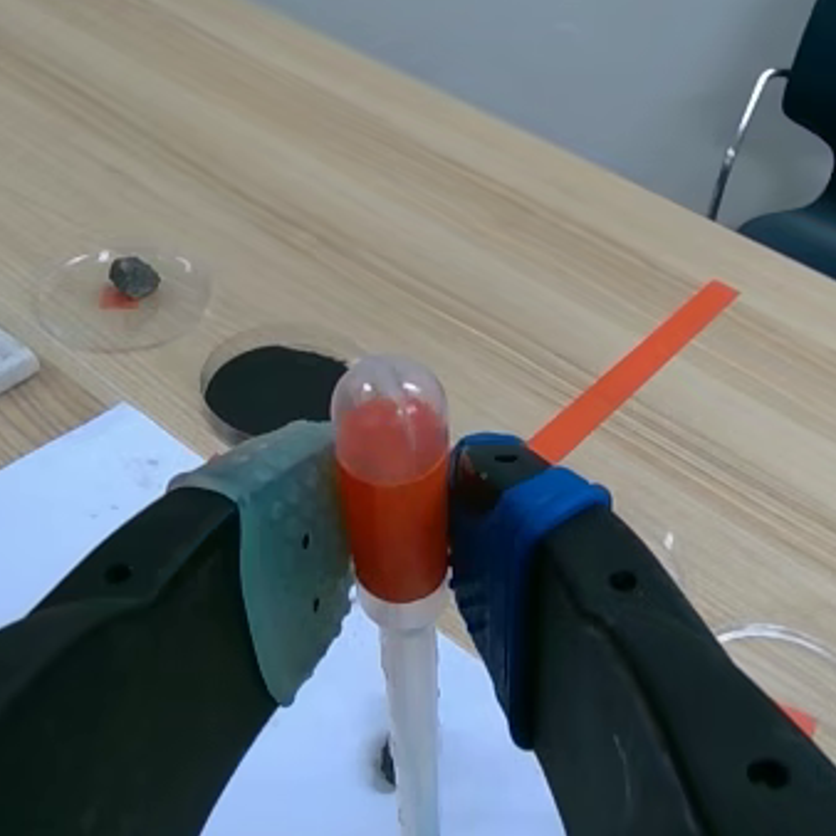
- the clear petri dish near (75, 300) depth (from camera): 52 cm
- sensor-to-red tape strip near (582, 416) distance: 51 cm
